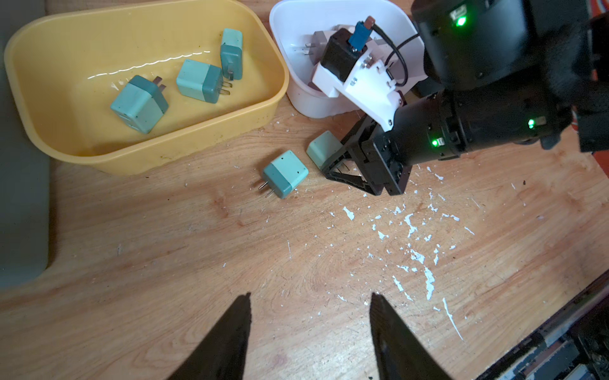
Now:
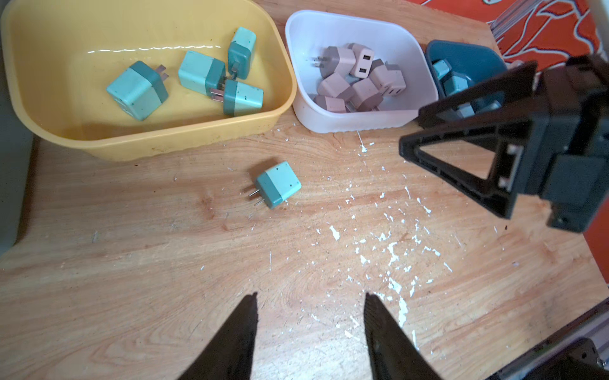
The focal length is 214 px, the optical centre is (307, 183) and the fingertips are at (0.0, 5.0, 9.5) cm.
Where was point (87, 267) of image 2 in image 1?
[116, 279]
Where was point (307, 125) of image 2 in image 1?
[305, 112]
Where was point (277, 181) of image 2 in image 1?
[284, 170]
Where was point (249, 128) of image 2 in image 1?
[249, 122]
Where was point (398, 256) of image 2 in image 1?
[417, 226]
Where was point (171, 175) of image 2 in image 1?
[181, 181]
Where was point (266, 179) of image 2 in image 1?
[273, 169]
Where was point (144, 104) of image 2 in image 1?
[147, 115]
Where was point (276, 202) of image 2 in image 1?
[286, 191]
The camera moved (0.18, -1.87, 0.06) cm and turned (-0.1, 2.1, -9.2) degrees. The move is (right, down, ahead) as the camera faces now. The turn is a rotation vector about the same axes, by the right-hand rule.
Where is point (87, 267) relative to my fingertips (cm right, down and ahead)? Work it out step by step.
In image 1: (116, 279)
Lens distortion: small
With the camera's turn undone = (116, 279) rotated by (0.1, -2.1, 9.2) degrees = (88, 248)
Parallax in y = 248 − 267 = -19 px
Pixels from centre = 248 − 183 = 65 px
Depth = (focal length × move down − pixels from centre × move ahead) ÷ parallax = (214 × (-1.87) − 65 × 0.06) ÷ (-19) = (-400.18 − 3.9) ÷ (-19) = -404.08 ÷ (-19) = 21.3 cm
Right of the camera ≈ -22.0 cm
Down from the camera ≈ 7.9 cm
Offset = (right, down, depth) − fingertips = (-22.0, 7.9, 21.3) − (0.0, 5.0, 9.5) = (-22.0, 2.9, 11.8) cm
Would the fingertips close on that exact spot? no
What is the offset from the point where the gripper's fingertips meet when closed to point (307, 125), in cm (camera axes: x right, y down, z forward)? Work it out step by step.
In image 1: (305, 112)
Lens distortion: small
With the camera's turn undone = (305, 112) rotated by (0.1, -2.1, 9.2) degrees = (309, 112)
Parallax in y = 112 − 125 = -13 px
Pixels from centre = 112 − 183 = -71 px
Depth = (focal length × move down − pixels from centre × move ahead) ÷ parallax = (214 × (-1.87) − (-71) × 0.06) ÷ (-13) = (-400.18 − (-4.26)) ÷ (-13) = -395.92 ÷ (-13) = 30.5 cm
Right of the camera ≈ -0.1 cm
Down from the camera ≈ -7.9 cm
Offset = (right, down, depth) − fingertips = (-0.1, -7.9, 30.5) − (0.0, 5.0, 9.5) = (-0.1, -12.9, 21.0) cm
Would the fingertips close on that exact spot? no
